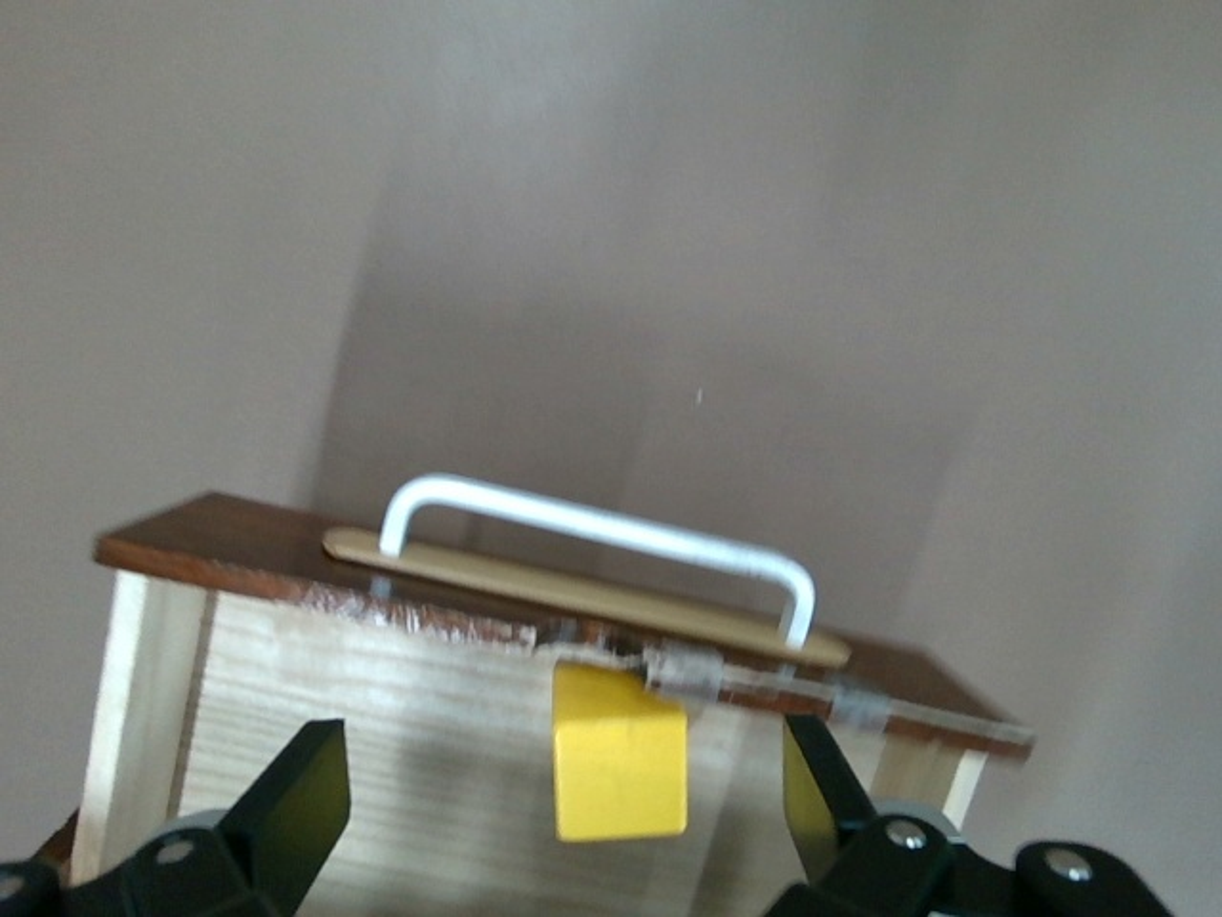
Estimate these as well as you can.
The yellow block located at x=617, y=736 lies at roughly 258 millimetres from the camera.
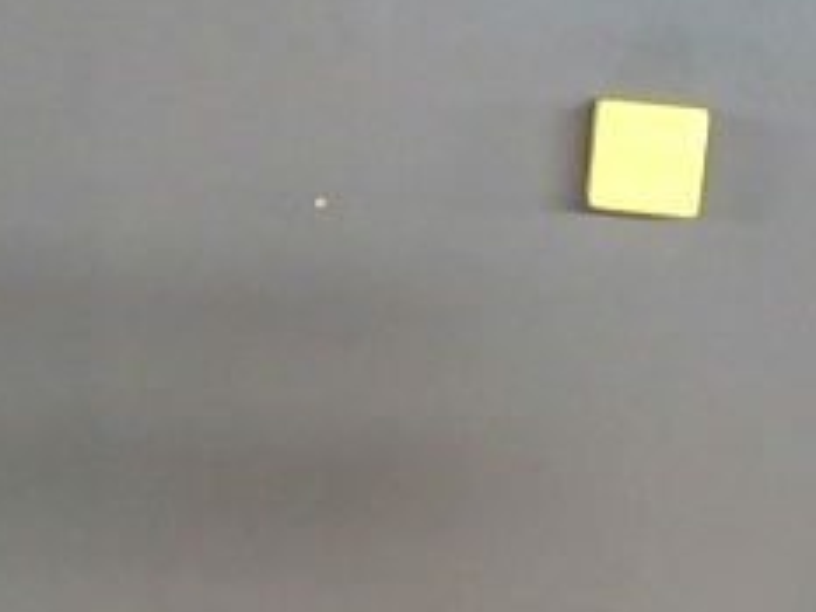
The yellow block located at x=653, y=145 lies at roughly 615 millimetres from the camera.
